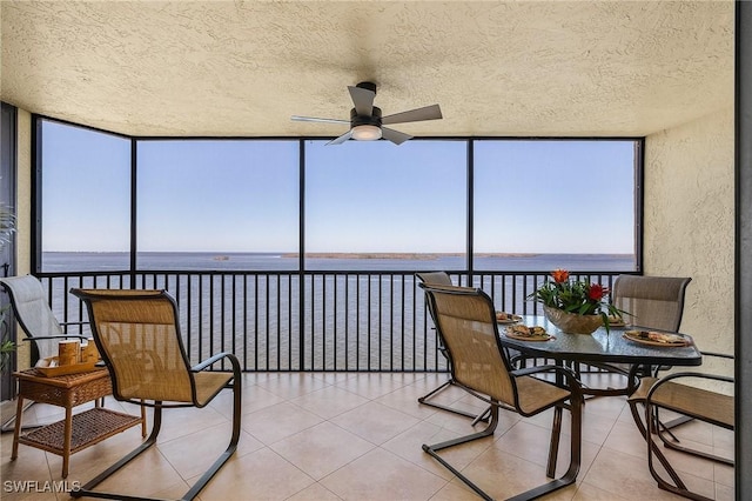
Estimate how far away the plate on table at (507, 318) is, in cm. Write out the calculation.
Edges: (496, 318), (522, 318)
Physical span ≈ 18.9 cm
Span in pixels = 522 - 496 = 26 px
Focal length ≈ 340 px
Distance = focal length × physical span / span in pixels = 340 × 18.9 / 26 = 247.2 cm
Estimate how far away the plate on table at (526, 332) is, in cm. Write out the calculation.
Edges: (505, 332), (552, 336)
Physical span ≈ 27.6 cm
Span in pixels = √((552 - 505)² + (336 - 332)²) = 47 px
Distance = focal length × physical span / span in pixels = 340 × 27.6 / 47 = 199.7 cm
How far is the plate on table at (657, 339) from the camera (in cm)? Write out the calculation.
Edges: (623, 334), (691, 343)
Physical span ≈ 38.4 cm
Span in pixels = √((691 - 623)² + (343 - 334)²) = 69 px
Distance = focal length × physical span / span in pixels = 340 × 38.4 / 69 = 189.2 cm
